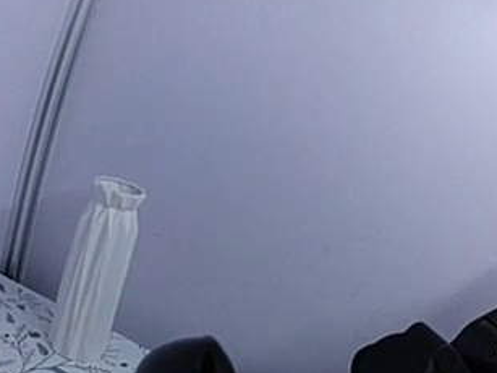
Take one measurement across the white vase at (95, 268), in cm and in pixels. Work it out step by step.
Actual size ≈ 7.7 cm
Opposite edges: (67, 261), (125, 277)
Apparent size = √((125 − 67)² + (277 − 261)²) = 60 px
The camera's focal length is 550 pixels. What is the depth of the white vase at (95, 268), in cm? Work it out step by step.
Distance = focal length × actual size ÷ apparent size = 550 × 7.7 ÷ 60 = 70.6 cm
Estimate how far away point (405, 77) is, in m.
0.699
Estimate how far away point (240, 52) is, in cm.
73.1
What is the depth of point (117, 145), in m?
0.793
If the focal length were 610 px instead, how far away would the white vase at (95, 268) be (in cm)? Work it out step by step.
Distance = focal length × actual size ÷ apparent size = 610 × 7.7 ÷ 60 = 78.3 cm
